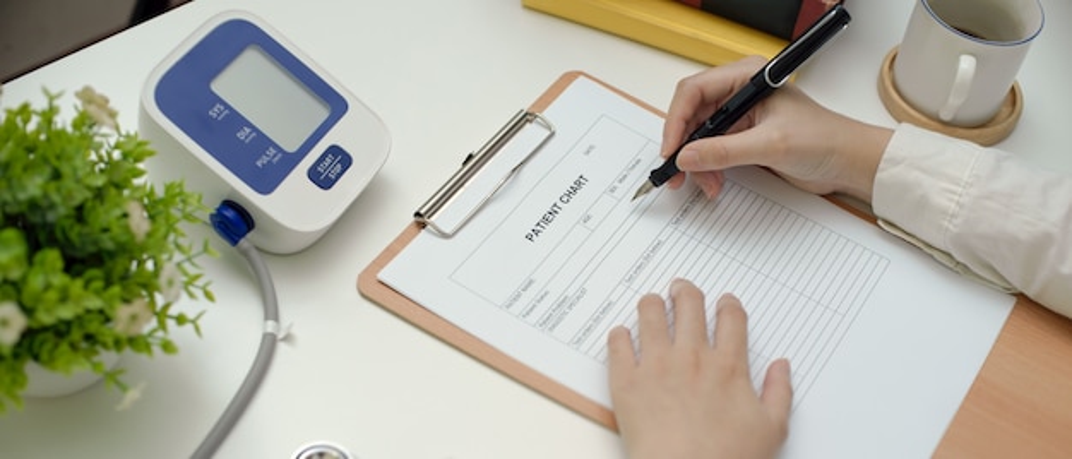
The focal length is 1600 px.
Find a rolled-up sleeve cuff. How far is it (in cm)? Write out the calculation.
Position in the image: (927, 192)
Endpoints: (905, 124), (952, 269)
Size in pixels = sqrt((952 - 905)^2 + (269 - 124)^2) = 152 px
Real size ≈ 10.1 cm
Distance from the camera = focal length * real size / size in pixels = 1600 * 10.1 / 152 = 106.3 cm
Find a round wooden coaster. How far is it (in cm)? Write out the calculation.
Position in the image: (932, 124)
Endpoints: (879, 93), (1014, 127)
Size in pixels = sqrt((1014 - 879)^2 + (127 - 93)^2) = 139 px
Real size ≈ 9.8 cm
Distance from the camera = focal length * real size / size in pixels = 1600 * 9.8 / 139 = 112.8 cm
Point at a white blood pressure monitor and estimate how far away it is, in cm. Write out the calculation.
Position in the image: (261, 131)
Endpoints: (165, 59), (353, 199)
Size in pixels = sqrt((353 - 165)^2 + (199 - 59)^2) = 234 px
Real size ≈ 15.1 cm
Distance from the camera = focal length * real size / size in pixels = 1600 * 15.1 / 234 = 103.2 cm
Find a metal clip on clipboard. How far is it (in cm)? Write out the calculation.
Position in the image: (475, 170)
Endpoints: (422, 225), (541, 115)
Size in pixels = sqrt((541 - 422)^2 + (225 - 115)^2) = 162 px
Real size ≈ 10.9 cm
Distance from the camera = focal length * real size / size in pixels = 1600 * 10.9 / 162 = 107.7 cm
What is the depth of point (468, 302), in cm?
101.9
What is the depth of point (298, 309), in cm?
102.4
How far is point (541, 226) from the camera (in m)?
1.056
